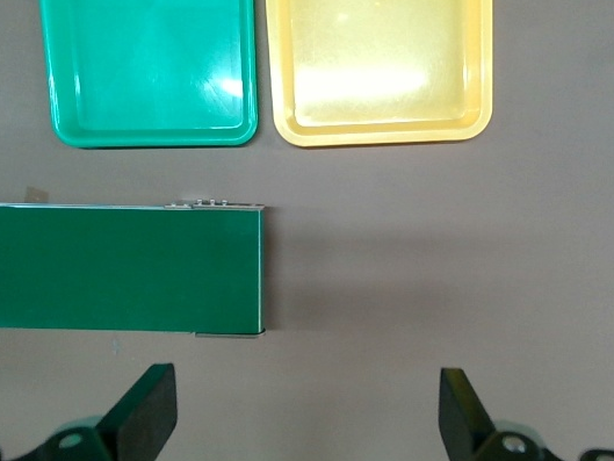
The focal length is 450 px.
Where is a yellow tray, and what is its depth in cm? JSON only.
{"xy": [378, 17], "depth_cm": 55.0}
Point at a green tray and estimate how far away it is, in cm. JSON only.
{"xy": [146, 14], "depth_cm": 55.0}
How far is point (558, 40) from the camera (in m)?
0.552
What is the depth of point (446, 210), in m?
0.583
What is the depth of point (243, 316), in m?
0.537
